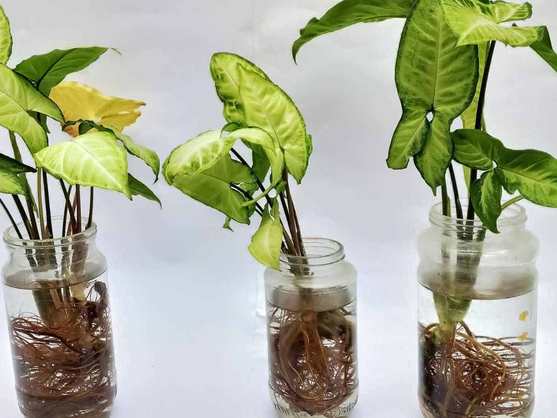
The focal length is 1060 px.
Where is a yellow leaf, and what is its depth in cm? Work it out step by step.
Pixel: (93, 106)
Endpoints: (49, 96), (140, 115)
Span in pixels = sqrt((140 - 49)^2 + (115 - 96)^2) = 93 px
Actual span ≈ 7.0 cm
Depth = focal length * actual span / span in pixels = 1060 * 7.0 / 93 = 79.8 cm
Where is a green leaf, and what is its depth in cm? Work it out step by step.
Pixel: (276, 120)
Endpoints: (241, 66), (306, 167)
Span in pixels = sqrt((306 - 241)^2 + (167 - 66)^2) = 120 px
Actual span ≈ 8.1 cm
Depth = focal length * actual span / span in pixels = 1060 * 8.1 / 120 = 71.5 cm
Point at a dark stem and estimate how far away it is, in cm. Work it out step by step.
Pixel: (481, 114)
Endpoints: (469, 219), (489, 42)
Span in pixels = sqrt((489 - 469)^2 + (219 - 42)^2) = 178 px
Actual span ≈ 11.9 cm
Depth = focal length * actual span / span in pixels = 1060 * 11.9 / 178 = 70.9 cm
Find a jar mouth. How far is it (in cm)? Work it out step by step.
Pixel: (454, 222)
Endpoints: (430, 216), (527, 217)
Span in pixels = sqrt((527 - 430)^2 + (217 - 216)^2) = 97 px
Actual span ≈ 6.9 cm
Depth = focal length * actual span / span in pixels = 1060 * 6.9 / 97 = 75.4 cm
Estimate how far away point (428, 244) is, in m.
0.772
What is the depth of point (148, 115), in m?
0.924
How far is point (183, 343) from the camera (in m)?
0.934
